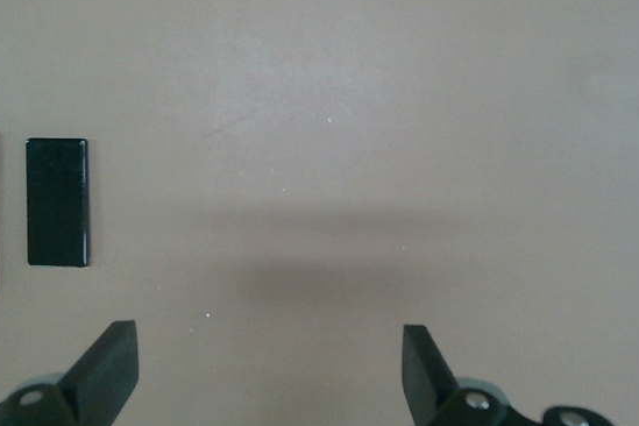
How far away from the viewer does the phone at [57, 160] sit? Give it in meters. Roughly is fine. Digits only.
0.54
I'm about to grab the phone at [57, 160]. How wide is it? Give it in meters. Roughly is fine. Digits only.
0.07
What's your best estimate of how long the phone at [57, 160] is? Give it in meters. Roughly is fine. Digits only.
0.15
